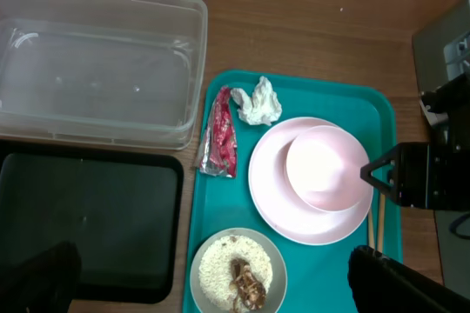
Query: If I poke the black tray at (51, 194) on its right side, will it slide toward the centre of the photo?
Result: No
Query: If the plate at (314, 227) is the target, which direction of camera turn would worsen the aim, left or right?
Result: Left
